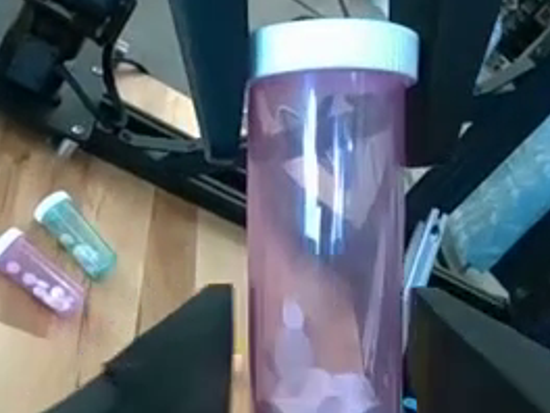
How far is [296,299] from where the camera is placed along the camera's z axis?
0.106m

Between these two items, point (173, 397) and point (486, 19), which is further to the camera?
point (486, 19)

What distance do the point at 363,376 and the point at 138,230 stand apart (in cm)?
44.1

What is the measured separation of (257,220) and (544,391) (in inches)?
2.12

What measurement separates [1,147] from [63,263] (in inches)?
4.43

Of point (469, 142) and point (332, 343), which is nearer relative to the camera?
point (332, 343)

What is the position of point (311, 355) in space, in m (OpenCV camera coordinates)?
(0.006, 0.023, 0.104)

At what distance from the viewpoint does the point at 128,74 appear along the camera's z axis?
68.1cm

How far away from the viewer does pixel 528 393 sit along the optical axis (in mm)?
69

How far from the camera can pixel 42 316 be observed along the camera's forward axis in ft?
1.351

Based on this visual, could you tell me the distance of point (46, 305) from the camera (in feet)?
1.379

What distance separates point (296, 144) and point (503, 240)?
3.021 metres

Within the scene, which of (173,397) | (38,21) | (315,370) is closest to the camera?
(173,397)

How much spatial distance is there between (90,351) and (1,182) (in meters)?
0.144

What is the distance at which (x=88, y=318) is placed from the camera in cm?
43.3

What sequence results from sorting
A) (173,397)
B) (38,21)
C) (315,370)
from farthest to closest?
(38,21)
(315,370)
(173,397)

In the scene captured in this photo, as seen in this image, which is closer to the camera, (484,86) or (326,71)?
(326,71)

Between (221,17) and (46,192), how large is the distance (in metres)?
0.417

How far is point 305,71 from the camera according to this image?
0.105m

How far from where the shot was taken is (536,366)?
7.7 cm

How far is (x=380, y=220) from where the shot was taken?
107 mm

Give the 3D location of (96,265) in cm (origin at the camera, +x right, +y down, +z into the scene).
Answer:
(-12.2, 4.1, 46.1)

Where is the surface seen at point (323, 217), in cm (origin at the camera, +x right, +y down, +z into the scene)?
(0.8, 0.2, 10.5)
